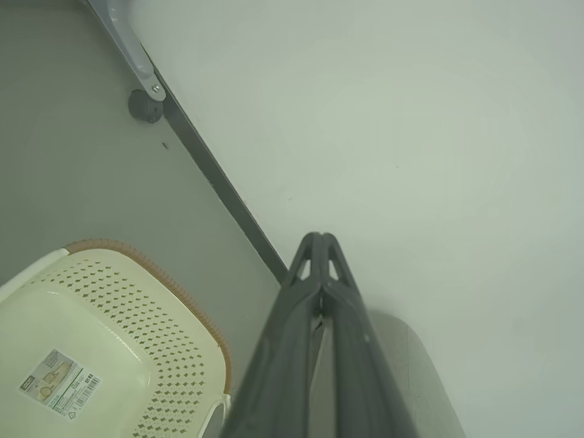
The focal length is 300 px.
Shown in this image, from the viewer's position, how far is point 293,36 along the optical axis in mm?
530

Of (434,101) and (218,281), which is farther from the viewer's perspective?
(218,281)

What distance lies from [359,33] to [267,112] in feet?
0.73

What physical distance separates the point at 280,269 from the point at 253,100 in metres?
0.43

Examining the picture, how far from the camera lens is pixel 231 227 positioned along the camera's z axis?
2.534 feet

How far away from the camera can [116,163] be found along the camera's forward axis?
56.5 cm

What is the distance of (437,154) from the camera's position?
553 mm

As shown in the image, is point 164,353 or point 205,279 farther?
point 205,279

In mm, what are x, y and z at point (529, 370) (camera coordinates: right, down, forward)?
(670, 429, 739)

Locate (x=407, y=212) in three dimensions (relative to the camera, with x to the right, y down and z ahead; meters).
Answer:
(0.254, -0.016, 0.631)

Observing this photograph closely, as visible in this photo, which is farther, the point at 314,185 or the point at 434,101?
the point at 314,185

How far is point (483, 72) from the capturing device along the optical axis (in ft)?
1.53

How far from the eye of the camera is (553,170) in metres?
0.49

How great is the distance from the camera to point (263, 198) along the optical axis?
0.73 m

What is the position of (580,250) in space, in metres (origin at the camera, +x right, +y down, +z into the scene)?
(0.594, 0.063, 0.540)

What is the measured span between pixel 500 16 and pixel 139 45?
0.63m

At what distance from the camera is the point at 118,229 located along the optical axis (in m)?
0.53

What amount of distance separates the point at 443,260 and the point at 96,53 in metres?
0.85

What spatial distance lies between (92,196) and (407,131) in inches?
22.32

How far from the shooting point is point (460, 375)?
0.83 meters

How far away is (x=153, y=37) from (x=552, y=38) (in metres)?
0.70
